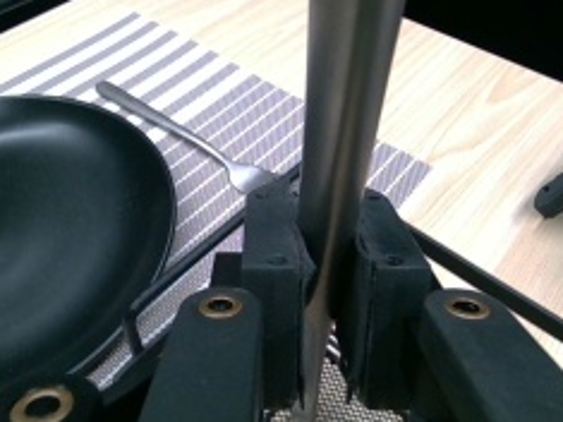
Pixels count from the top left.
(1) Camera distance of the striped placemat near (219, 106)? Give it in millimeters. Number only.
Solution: 364
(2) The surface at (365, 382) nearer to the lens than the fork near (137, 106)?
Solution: yes
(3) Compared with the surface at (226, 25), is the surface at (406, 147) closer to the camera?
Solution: yes
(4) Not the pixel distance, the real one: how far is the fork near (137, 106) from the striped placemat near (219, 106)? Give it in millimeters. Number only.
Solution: 56
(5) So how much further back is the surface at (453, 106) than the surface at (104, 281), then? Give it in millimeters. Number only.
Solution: 106
